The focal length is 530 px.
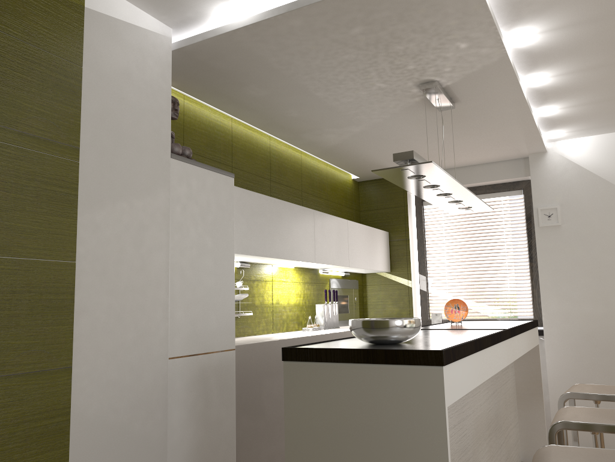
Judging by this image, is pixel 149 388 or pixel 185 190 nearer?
pixel 149 388

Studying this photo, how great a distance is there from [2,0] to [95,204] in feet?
2.71

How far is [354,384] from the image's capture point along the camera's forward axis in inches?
78.9

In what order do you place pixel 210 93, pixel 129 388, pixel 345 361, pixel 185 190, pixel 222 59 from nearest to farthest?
pixel 345 361, pixel 129 388, pixel 185 190, pixel 222 59, pixel 210 93

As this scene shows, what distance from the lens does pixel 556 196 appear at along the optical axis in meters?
4.91

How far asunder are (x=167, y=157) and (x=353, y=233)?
8.41 feet

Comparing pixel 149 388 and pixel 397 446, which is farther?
pixel 149 388

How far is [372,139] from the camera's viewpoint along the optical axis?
4.47m

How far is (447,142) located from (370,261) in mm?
1374

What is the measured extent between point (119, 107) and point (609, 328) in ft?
14.2

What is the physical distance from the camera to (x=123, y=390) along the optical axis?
2.31 metres

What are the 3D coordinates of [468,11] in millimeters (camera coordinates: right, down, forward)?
(768, -1045, 2536)

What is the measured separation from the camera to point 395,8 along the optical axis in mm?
2499

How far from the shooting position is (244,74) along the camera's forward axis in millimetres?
3170

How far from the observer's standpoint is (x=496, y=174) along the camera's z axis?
530 centimetres

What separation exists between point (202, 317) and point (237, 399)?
562 millimetres

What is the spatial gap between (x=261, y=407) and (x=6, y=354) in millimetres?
1665

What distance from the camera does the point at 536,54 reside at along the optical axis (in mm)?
3191

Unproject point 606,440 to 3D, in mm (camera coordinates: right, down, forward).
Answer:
(2535, 1776, 4519)

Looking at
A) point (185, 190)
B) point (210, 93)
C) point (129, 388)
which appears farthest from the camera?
point (210, 93)

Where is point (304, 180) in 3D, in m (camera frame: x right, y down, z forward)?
(-0.03, -0.46, 4.90)

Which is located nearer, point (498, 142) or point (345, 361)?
point (345, 361)

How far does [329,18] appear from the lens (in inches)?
101
